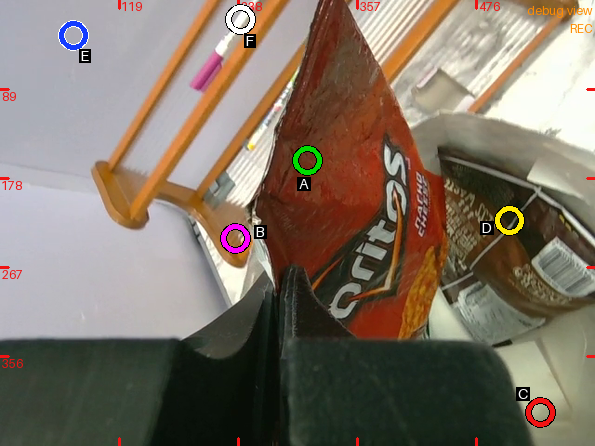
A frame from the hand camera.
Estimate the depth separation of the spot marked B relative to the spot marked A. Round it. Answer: Approximately 35 centimetres.
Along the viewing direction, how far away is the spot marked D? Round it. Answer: Approximately 30 centimetres.
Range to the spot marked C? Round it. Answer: Approximately 39 centimetres.
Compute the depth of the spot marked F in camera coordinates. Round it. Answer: Approximately 32 centimetres.
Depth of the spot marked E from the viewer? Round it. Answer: Approximately 45 centimetres.
